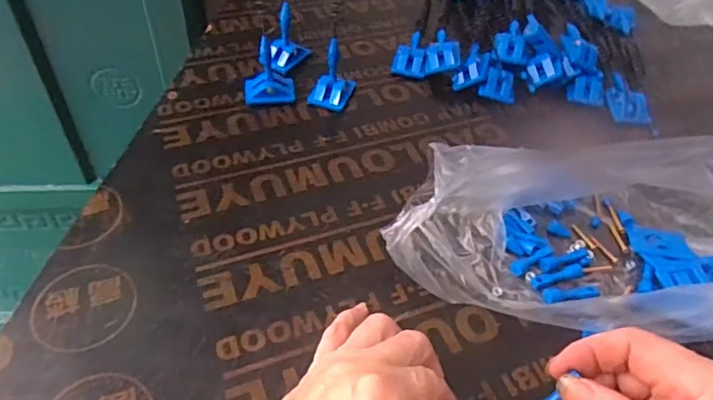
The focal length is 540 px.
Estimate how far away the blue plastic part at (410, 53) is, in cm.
56.2
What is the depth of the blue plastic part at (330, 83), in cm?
49.6
